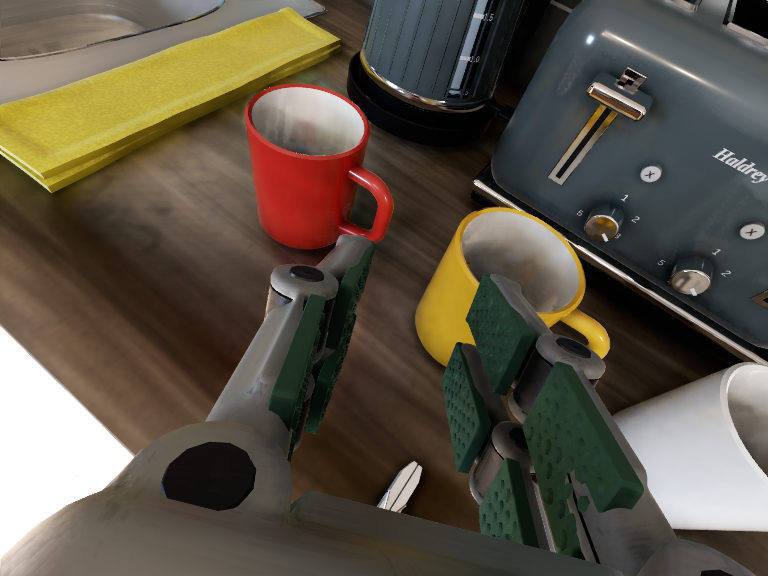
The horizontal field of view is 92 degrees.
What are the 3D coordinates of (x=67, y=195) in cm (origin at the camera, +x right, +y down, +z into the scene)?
(-23.9, -7.0, 27.9)

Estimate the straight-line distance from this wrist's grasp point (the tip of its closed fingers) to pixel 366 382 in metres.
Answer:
0.132

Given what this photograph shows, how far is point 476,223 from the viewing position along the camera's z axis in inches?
9.17

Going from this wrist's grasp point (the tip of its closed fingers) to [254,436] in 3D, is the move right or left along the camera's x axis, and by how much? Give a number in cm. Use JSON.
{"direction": "left", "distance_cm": 2.4}

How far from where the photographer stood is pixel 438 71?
1.164ft

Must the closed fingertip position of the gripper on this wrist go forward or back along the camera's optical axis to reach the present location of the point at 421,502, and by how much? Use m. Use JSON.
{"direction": "forward", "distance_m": 0.089}

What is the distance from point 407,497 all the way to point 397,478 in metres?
0.011

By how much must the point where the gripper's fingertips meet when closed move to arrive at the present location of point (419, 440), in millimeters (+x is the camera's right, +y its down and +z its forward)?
(13, 80, 108)

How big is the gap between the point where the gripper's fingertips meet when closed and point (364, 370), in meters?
0.134

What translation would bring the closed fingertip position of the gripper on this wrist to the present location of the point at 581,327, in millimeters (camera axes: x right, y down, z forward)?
(105, 5, 85)

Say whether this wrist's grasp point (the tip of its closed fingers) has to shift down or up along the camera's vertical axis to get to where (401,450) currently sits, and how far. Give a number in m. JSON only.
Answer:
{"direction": "down", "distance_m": 0.084}

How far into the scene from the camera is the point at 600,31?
0.752 ft

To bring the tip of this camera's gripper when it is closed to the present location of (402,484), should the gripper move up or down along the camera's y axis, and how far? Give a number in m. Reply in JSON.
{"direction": "down", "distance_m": 0.095}

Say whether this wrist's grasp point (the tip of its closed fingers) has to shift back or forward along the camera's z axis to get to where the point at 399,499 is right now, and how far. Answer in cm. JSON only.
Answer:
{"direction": "forward", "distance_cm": 7.9}

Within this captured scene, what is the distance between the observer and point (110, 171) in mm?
299

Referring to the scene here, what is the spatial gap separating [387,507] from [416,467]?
0.028 m

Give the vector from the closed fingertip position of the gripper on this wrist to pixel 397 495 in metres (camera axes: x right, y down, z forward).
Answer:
(-0.002, 0.099, 0.080)

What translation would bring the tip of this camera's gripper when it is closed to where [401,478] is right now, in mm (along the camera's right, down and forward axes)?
(1, 92, 85)

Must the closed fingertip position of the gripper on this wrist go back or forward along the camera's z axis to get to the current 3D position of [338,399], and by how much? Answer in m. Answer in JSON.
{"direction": "forward", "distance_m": 0.112}
